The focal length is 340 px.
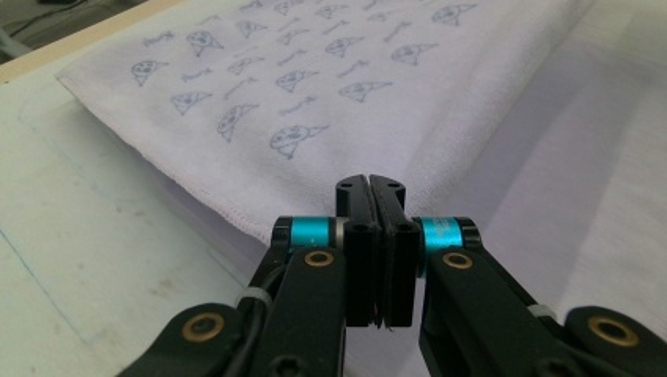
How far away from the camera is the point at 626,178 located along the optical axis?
0.226 meters

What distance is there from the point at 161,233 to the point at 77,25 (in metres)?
1.845

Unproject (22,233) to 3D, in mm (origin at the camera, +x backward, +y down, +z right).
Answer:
(-205, 27, -188)

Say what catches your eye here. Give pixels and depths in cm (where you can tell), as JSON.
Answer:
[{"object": "pale lilac towel", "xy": [315, 101]}, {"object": "white mat", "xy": [85, 259], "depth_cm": 19.4}]

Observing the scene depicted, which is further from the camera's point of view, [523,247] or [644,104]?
[644,104]

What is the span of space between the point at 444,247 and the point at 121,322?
0.568 feet

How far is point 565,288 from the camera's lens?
18.2cm

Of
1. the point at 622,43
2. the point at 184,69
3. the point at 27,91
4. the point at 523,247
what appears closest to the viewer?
the point at 523,247

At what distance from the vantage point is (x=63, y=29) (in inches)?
59.16

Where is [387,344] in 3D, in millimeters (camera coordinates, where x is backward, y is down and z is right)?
(-167, 77, 26)

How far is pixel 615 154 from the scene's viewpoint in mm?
238

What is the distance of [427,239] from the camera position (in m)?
0.086

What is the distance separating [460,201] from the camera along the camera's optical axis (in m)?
0.216

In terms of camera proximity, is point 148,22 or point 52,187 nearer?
point 52,187

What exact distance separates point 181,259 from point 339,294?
0.522 ft

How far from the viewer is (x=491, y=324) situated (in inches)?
2.19

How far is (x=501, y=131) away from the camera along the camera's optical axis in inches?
9.94

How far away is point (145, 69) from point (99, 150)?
0.068 meters
